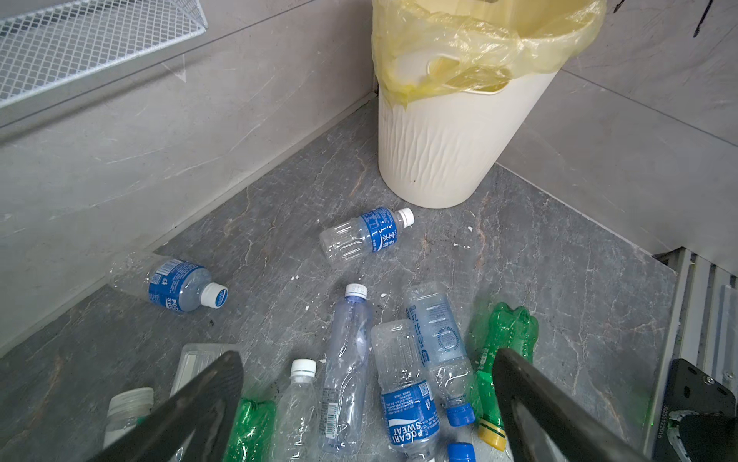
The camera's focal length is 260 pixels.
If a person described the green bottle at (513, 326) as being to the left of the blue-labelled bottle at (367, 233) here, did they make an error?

yes

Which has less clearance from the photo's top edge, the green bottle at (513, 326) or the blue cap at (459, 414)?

the green bottle

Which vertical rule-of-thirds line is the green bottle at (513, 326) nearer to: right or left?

right

